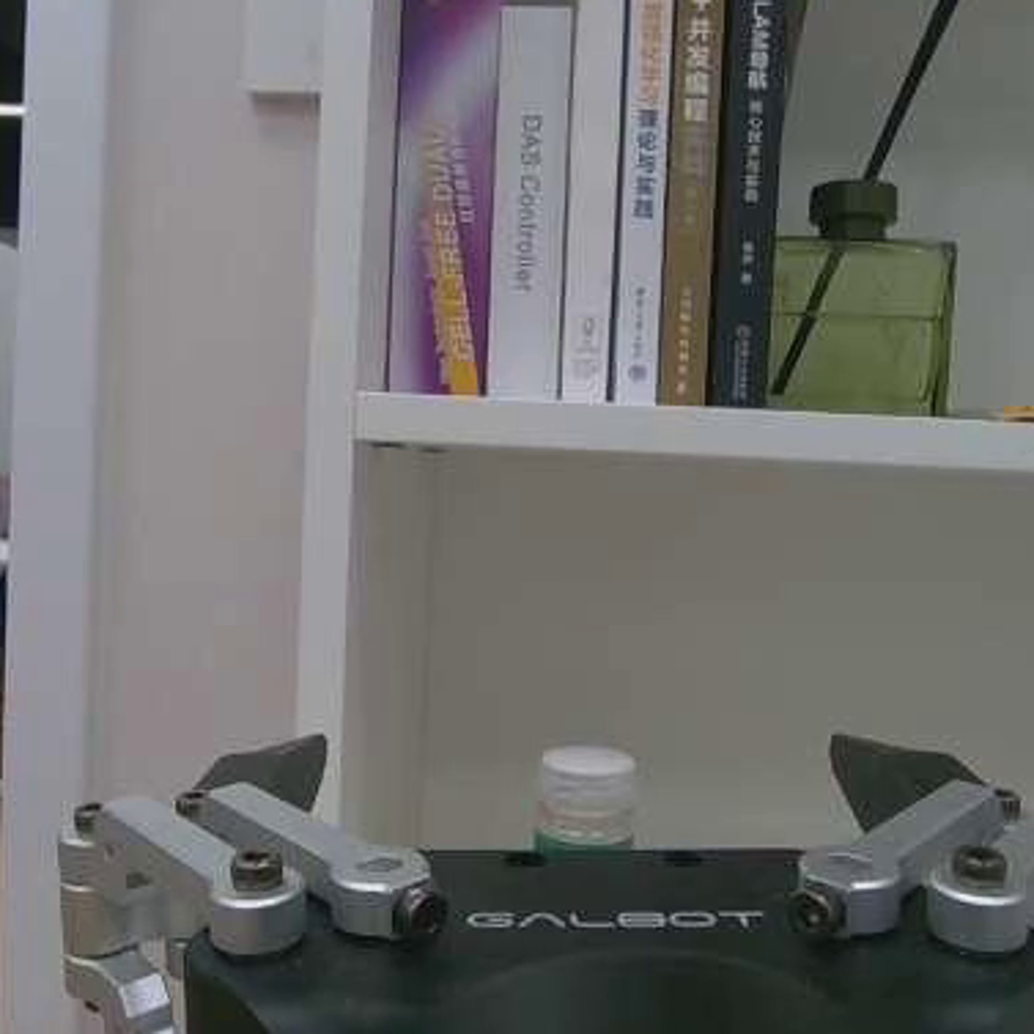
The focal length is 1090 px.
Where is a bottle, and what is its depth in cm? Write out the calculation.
Pixel: (585, 780)
Endpoints: (538, 798), (634, 798)
Span in the image = 634 - 538 = 96 px
Physical span ~ 3.9 cm
Depth = focal length * physical span / span in the image = 1090 * 3.9 / 96 = 44.3 cm
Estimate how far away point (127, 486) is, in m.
0.660
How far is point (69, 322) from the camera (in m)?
0.644
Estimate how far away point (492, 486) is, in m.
0.638
